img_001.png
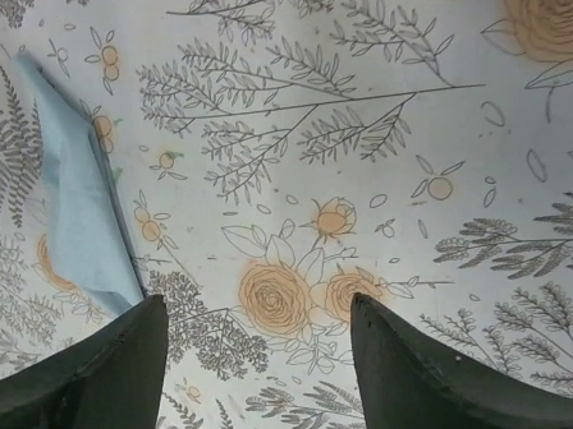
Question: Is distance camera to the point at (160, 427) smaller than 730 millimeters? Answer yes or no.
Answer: Yes

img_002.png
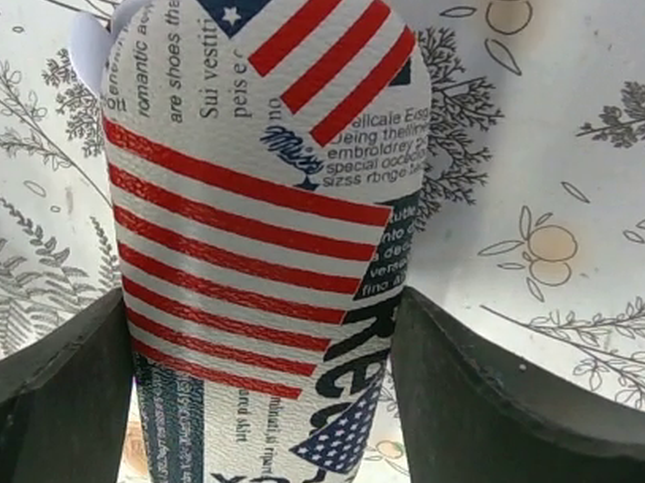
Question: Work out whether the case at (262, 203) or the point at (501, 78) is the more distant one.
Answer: point at (501, 78)

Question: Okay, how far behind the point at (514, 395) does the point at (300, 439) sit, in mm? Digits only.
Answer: 55

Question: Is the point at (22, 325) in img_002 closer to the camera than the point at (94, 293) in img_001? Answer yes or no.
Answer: Yes

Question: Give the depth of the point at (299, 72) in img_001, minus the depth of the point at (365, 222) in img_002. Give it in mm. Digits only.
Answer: 101

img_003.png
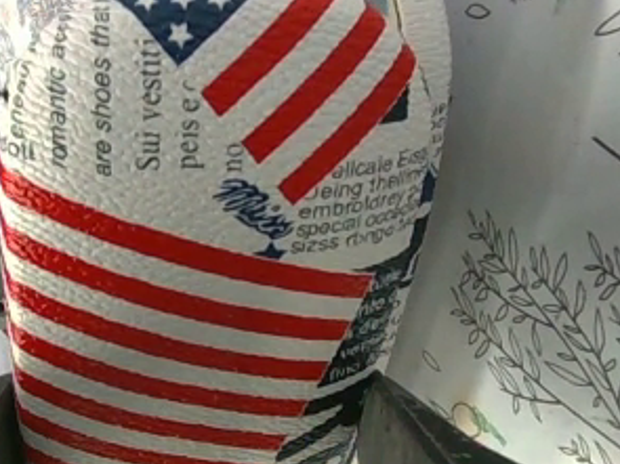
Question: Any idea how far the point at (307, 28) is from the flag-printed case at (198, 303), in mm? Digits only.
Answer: 38

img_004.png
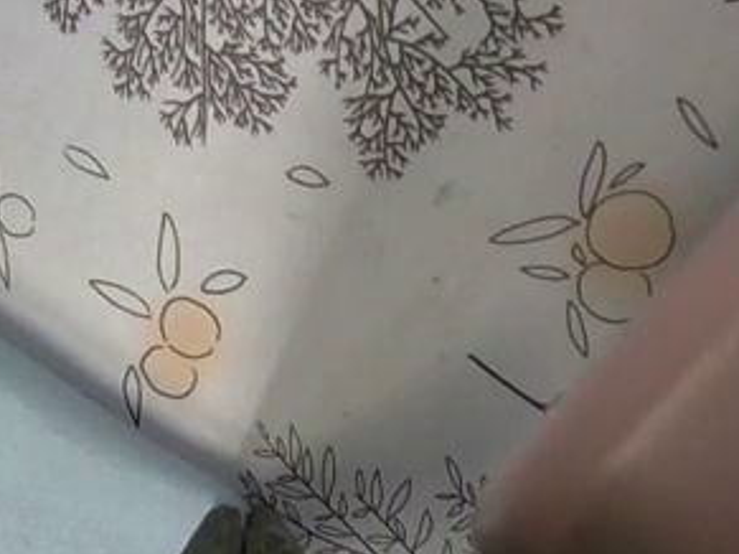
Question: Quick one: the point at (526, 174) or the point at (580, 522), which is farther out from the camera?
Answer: point at (526, 174)

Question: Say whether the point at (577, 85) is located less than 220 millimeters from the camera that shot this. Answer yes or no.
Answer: Yes

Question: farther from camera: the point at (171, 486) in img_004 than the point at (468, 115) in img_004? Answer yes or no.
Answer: Yes

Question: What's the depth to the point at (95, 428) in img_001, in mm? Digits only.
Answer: 82

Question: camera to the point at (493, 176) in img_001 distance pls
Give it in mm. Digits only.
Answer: 195

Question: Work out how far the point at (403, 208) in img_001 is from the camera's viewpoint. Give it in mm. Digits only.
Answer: 213

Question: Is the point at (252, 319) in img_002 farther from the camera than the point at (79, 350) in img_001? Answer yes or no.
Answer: Yes

